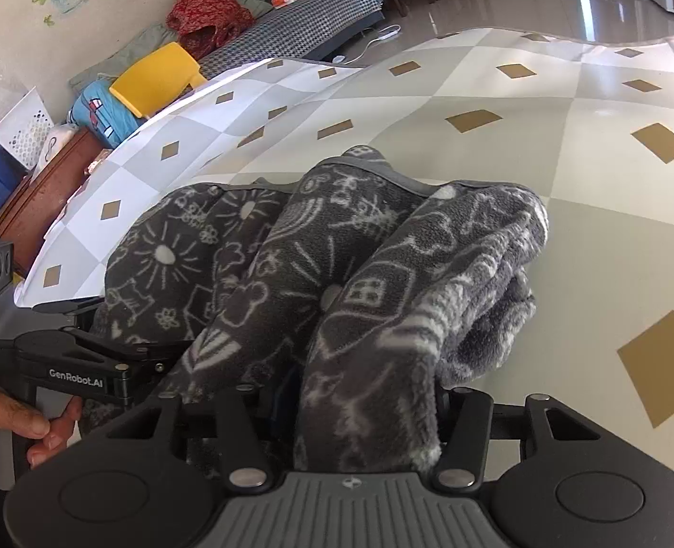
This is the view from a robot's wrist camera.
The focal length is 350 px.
What distance is the spot at pixel x=187, y=95 from the camera at? A rough figure will do. 83 centimetres
How far into the scene is the spot at pixel x=626, y=117, counting from the camera? A rough figure will do. 20 centimetres
What's the depth to the spot at pixel x=378, y=51? A rough figure will do. 141 centimetres
Which of these is closer to the viewer: the spot at pixel x=206, y=176 or the spot at pixel x=222, y=69? The spot at pixel x=206, y=176
Which one is farther, camera-wise: the spot at pixel x=649, y=297 or the spot at pixel x=229, y=45? The spot at pixel x=229, y=45
Measure the straight-line distance from the spot at pixel x=206, y=176 to the spot at pixel x=626, y=117. A rough figure will do. 49 centimetres
How far is it from the spot at pixel x=378, y=51 over to the spot at pixel x=229, y=45? A rough figure will do. 70 centimetres
